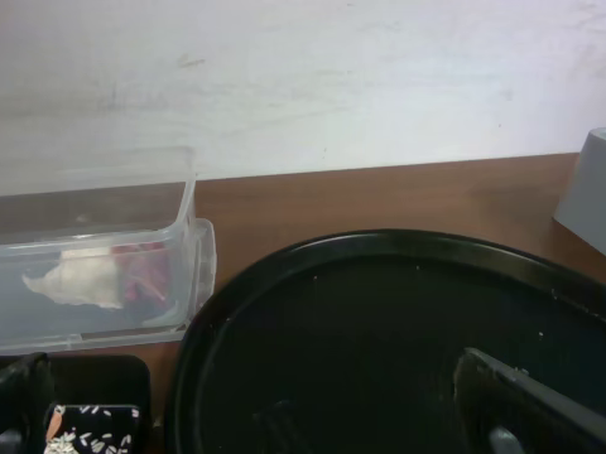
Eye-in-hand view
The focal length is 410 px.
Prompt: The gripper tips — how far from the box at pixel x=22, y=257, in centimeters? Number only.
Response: 25.4

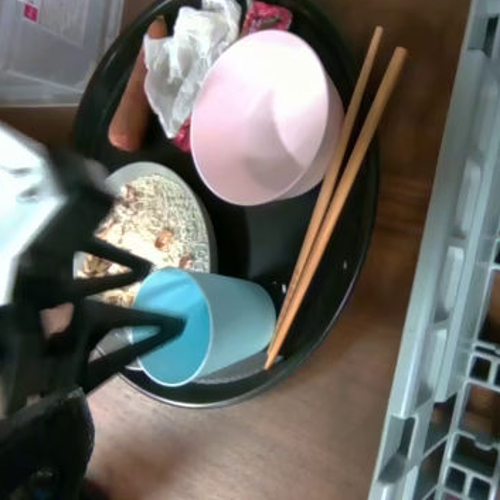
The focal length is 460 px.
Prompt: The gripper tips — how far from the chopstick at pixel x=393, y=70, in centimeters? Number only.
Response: 24.7

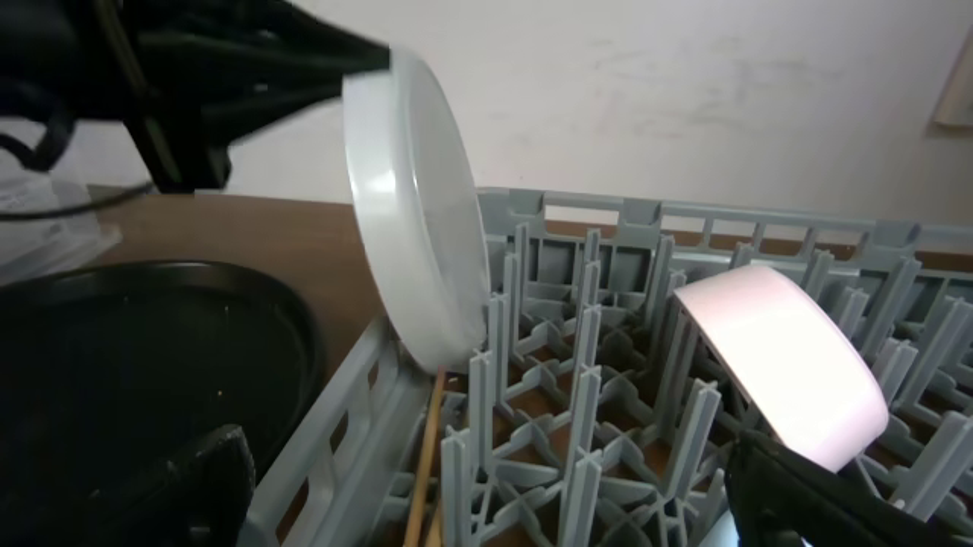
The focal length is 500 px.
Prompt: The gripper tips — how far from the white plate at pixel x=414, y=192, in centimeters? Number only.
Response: 12.7

